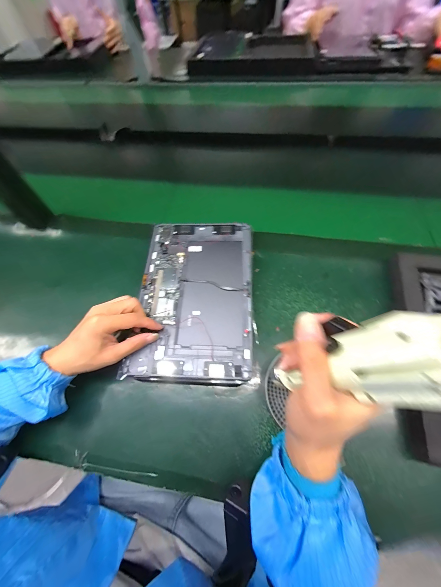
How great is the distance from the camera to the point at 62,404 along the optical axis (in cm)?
28.1

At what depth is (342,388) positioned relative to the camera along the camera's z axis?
0.149 meters

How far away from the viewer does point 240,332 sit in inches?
12.14

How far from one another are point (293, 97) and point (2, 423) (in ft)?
3.469

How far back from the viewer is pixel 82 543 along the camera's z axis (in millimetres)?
236

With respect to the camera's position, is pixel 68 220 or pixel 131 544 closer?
pixel 131 544

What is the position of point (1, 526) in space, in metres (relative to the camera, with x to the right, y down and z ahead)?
(-0.202, 0.215, 0.205)

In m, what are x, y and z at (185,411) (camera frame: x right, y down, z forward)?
(-0.046, 0.155, 0.290)

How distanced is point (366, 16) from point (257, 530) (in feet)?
4.770

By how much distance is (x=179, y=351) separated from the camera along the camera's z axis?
30.3 cm

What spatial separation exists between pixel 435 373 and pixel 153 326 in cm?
27.3

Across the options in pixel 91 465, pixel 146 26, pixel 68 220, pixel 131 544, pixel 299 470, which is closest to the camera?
pixel 299 470

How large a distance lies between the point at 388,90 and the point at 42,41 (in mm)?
1405

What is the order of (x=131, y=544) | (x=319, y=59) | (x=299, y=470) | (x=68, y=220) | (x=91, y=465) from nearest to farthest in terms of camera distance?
(x=299, y=470) < (x=91, y=465) < (x=131, y=544) < (x=68, y=220) < (x=319, y=59)

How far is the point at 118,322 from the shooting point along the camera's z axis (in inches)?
10.64

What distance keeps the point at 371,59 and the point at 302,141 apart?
501mm

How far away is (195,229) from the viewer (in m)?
0.393

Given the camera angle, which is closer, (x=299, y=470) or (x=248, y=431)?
(x=299, y=470)

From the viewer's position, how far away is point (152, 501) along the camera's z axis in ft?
1.241

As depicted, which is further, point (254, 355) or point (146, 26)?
point (146, 26)

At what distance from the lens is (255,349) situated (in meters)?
0.298

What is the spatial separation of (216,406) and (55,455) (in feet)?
0.672

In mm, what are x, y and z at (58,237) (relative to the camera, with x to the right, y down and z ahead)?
(-311, -108, 429)
